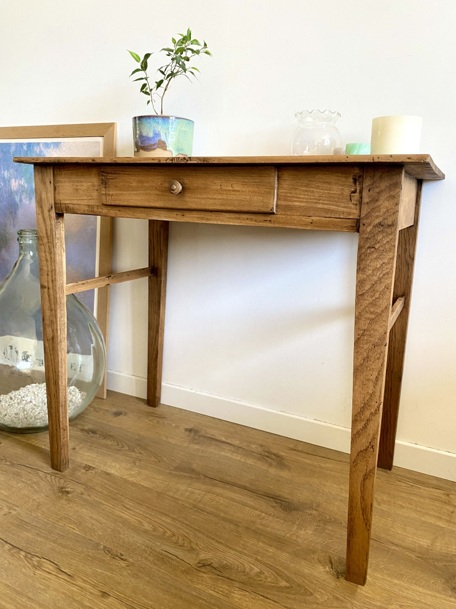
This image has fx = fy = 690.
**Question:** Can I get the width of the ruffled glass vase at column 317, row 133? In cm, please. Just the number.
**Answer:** 10

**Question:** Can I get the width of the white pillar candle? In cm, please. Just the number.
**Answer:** 10

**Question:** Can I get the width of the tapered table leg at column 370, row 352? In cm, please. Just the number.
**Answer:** 5

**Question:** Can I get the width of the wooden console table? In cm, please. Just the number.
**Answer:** 81

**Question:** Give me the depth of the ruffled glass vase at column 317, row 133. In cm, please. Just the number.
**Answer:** 151

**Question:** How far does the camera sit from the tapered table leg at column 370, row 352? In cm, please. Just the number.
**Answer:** 124

